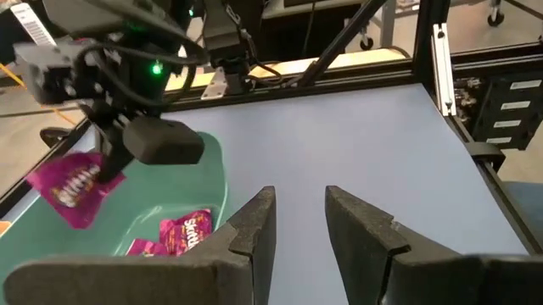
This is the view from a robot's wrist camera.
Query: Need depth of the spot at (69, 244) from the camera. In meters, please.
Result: 0.303
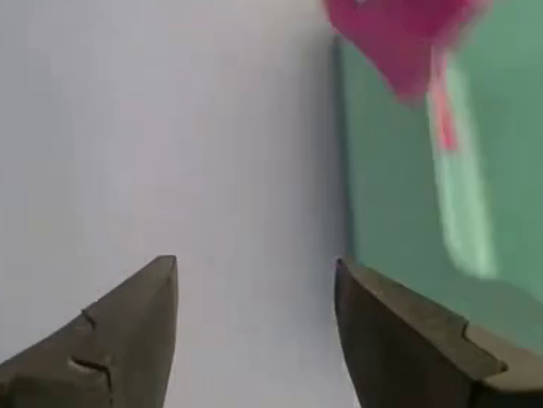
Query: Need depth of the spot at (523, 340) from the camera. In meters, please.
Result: 0.208
